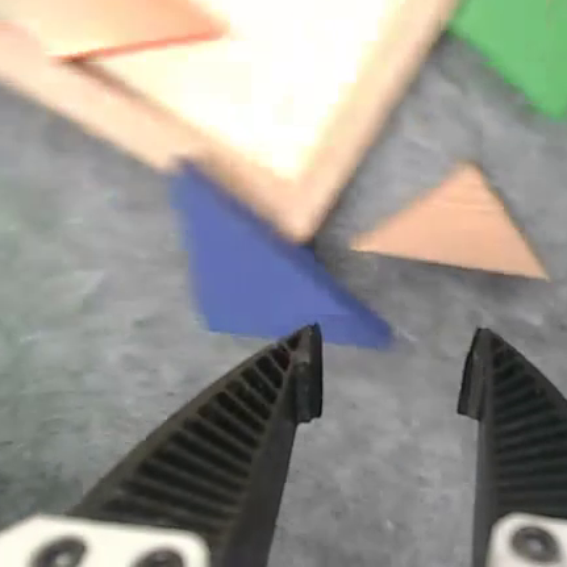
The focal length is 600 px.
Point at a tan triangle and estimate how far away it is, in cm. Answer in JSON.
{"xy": [455, 230], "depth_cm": 14.3}
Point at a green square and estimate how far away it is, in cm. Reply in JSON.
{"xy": [554, 8], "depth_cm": 12.9}
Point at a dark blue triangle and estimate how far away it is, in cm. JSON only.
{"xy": [251, 284], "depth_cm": 14.2}
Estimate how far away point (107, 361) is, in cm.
16.2
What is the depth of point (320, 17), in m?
0.133
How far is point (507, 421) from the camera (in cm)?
9.7
